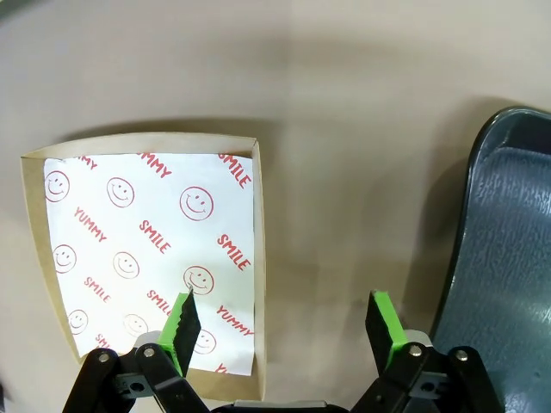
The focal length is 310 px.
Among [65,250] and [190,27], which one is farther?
[65,250]

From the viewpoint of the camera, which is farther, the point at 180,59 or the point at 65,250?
the point at 65,250

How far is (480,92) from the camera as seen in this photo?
122 millimetres

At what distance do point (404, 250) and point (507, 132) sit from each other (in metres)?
0.079

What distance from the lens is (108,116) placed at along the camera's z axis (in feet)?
0.455

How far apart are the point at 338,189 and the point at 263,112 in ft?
0.162

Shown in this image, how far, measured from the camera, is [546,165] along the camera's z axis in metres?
0.124

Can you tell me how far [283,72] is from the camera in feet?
0.423

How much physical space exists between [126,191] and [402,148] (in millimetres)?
138

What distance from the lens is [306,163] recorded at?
0.141 m

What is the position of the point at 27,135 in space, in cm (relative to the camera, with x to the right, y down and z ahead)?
(-15.6, -4.8, 14.3)

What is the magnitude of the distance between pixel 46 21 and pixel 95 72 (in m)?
0.058

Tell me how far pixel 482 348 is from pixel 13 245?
339 mm

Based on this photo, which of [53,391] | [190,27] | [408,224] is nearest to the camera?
[190,27]

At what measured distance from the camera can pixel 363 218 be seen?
0.147m

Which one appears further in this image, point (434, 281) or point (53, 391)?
point (53, 391)

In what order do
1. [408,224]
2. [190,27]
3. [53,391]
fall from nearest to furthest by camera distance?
[190,27], [408,224], [53,391]

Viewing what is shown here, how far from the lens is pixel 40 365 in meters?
0.219

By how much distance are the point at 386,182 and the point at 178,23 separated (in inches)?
4.90

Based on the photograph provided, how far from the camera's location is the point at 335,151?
0.453 feet

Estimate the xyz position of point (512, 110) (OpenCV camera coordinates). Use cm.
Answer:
(9.7, -4.3, 10.0)

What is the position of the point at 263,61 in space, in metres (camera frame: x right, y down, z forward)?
(-0.007, -0.068, 0.128)

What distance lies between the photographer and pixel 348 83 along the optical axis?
128 mm
